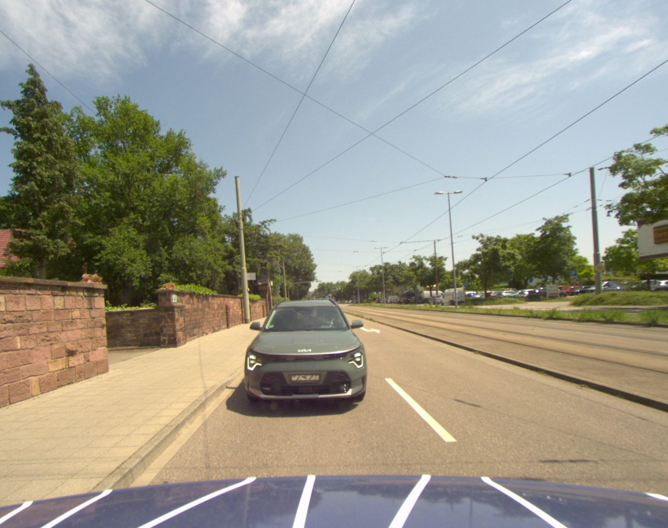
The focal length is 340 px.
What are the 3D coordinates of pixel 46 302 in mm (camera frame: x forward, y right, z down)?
(5624, -5094, 672)

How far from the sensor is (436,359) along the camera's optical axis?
9.19m

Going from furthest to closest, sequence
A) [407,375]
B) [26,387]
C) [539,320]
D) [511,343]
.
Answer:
[539,320] → [511,343] → [407,375] → [26,387]

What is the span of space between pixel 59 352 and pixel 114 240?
758 inches

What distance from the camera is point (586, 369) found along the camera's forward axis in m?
7.04

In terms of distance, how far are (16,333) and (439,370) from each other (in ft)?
26.6

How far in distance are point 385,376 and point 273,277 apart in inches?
1284

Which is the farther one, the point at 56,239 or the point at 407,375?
the point at 56,239

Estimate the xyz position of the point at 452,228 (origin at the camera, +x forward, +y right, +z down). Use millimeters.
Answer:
(30076, 9897, -2815)

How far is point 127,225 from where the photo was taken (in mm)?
24228

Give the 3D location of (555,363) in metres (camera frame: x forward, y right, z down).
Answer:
(7.75, 4.95, 2.26)

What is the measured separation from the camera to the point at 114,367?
8653mm

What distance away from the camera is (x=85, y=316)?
662 centimetres

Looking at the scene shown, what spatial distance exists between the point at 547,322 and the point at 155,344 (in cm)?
1701

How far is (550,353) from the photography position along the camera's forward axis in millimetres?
8942

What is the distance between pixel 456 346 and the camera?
10.8 metres

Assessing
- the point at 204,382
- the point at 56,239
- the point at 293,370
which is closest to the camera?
the point at 293,370

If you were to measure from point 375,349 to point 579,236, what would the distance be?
127 ft

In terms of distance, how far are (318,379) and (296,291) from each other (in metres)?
72.2

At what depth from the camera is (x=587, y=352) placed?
879cm

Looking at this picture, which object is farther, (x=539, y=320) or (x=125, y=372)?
(x=539, y=320)

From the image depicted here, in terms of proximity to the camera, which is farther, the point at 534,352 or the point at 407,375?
the point at 534,352

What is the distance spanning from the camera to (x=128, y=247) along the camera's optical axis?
74.4ft
